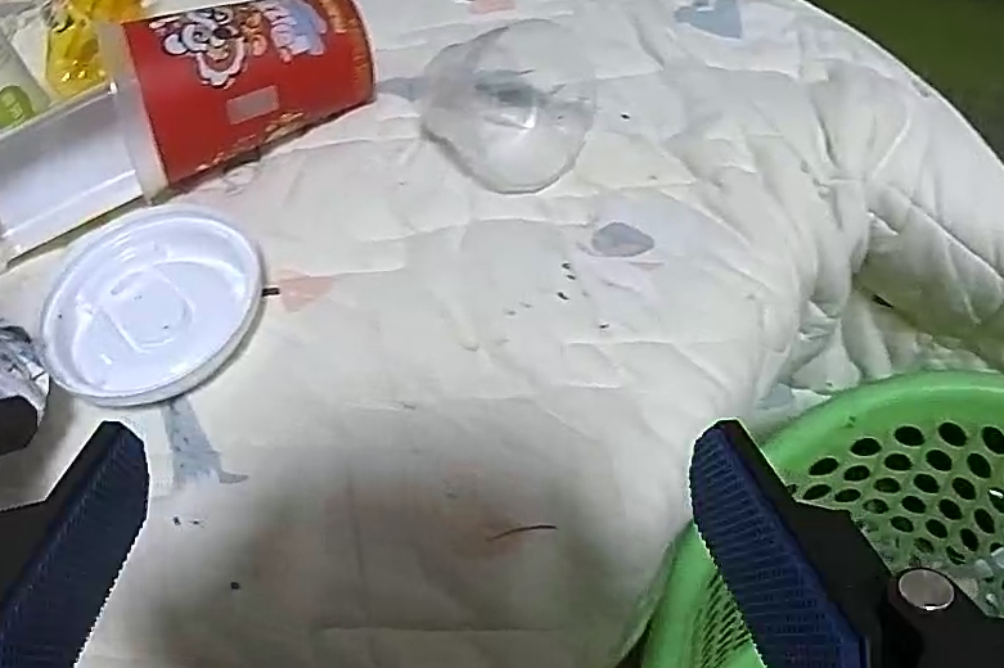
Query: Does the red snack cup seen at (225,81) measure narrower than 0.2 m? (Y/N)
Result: Y
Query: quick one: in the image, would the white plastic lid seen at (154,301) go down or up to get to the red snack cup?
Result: up
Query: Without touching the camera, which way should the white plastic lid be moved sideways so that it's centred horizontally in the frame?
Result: right
